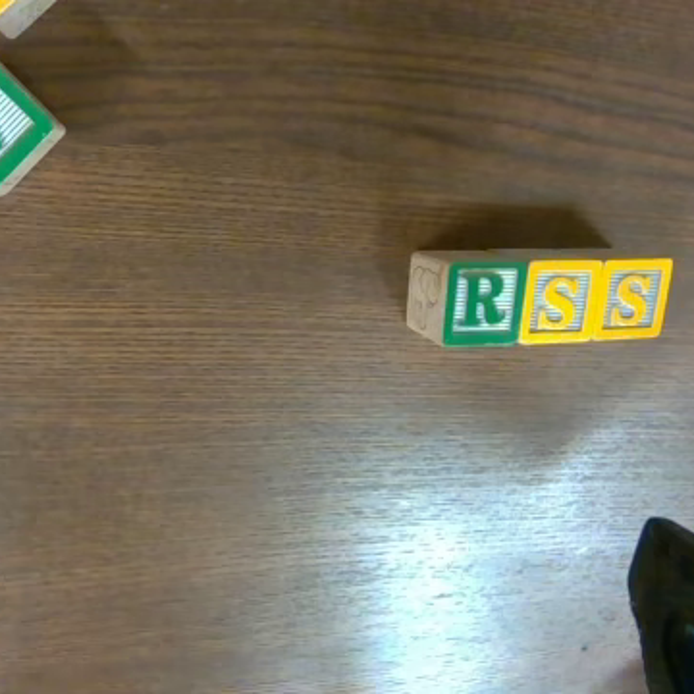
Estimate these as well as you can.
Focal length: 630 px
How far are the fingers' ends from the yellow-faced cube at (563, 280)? about 172 mm
